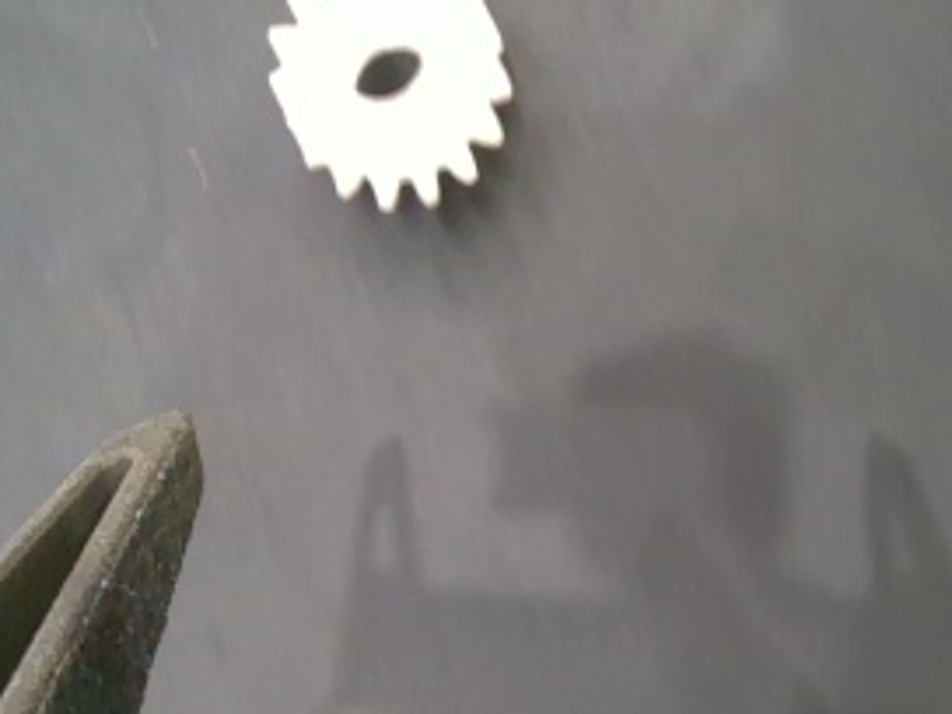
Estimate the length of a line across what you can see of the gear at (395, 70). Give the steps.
Actual size ≈ 4.1 cm
Endpoints: (287, 120), (494, 26)
Size in pixels = √((494 − 287)² + (120 − 26)²) = 227 px
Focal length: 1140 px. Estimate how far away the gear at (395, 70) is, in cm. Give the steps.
Depth = focal length × actual size ÷ size in pixels = 1140 × 4.1 ÷ 227 = 20.6 cm
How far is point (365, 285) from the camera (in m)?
0.235
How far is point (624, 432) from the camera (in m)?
0.234
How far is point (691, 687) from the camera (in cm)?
23.9
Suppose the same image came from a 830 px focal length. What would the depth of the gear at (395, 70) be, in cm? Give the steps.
Depth = focal length × actual size ÷ size in pixels = 830 × 4.1 ÷ 227 = 15.0 cm
